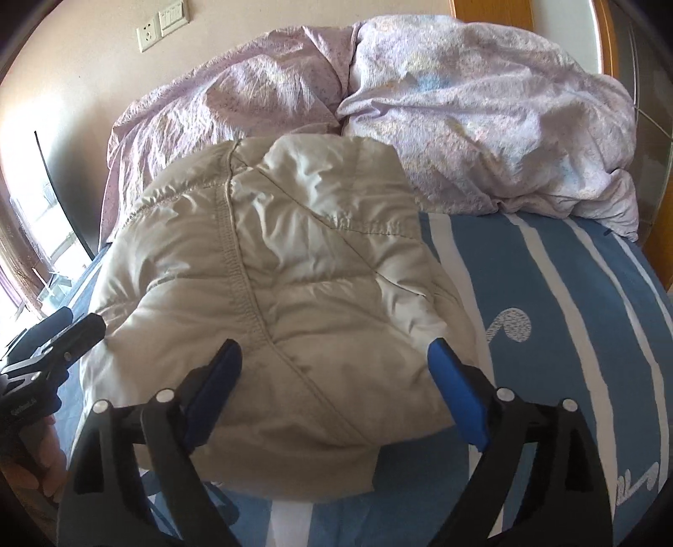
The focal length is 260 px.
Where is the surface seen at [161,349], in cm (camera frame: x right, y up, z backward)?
(-8.3, -3.6, -9.8)

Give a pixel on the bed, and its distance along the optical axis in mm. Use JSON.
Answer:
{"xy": [554, 309], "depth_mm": 198}

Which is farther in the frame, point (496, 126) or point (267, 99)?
point (267, 99)

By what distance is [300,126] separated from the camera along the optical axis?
0.367 metres

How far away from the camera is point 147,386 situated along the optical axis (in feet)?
0.285

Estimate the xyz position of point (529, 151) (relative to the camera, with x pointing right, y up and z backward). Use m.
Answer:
(0.267, 0.169, -0.251)

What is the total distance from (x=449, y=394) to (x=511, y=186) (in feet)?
1.138

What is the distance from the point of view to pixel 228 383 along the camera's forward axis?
0.088 meters

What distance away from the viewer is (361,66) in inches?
12.86

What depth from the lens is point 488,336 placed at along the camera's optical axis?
0.649 feet

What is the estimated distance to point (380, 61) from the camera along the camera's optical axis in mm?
308

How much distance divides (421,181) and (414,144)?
7.2cm

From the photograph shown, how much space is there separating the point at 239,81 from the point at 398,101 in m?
0.285

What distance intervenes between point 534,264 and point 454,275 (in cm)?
11.6

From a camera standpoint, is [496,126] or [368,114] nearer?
[496,126]

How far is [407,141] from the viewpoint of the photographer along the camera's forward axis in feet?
1.128

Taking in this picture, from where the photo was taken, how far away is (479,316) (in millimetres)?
214

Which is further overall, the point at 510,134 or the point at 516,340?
the point at 510,134
